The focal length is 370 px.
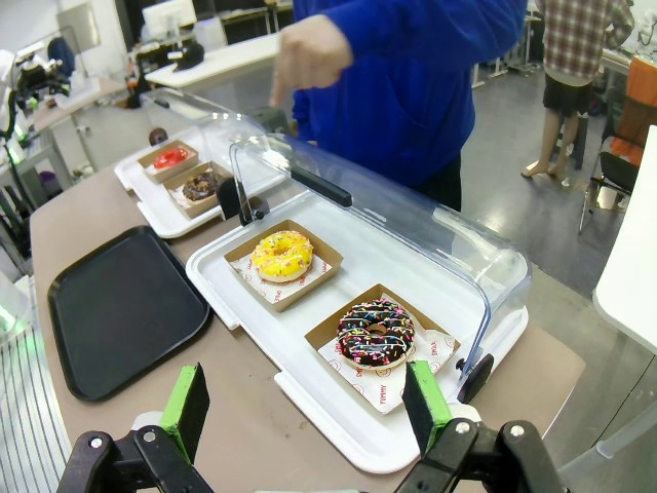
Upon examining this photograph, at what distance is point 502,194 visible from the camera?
207.4 centimetres

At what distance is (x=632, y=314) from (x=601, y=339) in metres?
1.084

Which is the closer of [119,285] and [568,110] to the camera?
[119,285]

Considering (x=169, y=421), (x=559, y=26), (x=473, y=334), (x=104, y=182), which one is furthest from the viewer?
(x=559, y=26)

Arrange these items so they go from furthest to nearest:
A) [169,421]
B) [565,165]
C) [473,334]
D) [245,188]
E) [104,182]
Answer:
[565,165] > [104,182] > [245,188] > [473,334] > [169,421]

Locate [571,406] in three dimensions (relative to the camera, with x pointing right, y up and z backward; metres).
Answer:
(0.883, -0.554, -1.067)

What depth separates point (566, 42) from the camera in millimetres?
1430

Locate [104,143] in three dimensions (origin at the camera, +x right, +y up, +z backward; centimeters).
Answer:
(-238.7, 117.8, -331.8)

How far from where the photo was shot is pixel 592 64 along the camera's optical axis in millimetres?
1441

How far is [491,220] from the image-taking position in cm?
190.6

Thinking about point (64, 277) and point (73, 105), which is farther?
point (73, 105)

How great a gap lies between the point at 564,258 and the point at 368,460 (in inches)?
68.81

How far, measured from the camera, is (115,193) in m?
0.830

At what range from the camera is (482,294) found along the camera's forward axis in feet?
0.950

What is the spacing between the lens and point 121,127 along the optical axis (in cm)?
355.8

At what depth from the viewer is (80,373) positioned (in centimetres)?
45.6

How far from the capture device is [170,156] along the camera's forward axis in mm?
850

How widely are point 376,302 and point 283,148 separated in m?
0.235

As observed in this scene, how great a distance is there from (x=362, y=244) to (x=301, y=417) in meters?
0.298

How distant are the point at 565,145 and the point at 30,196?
325.5cm

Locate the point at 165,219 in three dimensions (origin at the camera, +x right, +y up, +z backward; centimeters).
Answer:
(-33.2, 7.1, -70.4)

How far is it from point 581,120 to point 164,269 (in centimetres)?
245.5

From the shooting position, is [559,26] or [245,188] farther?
[559,26]
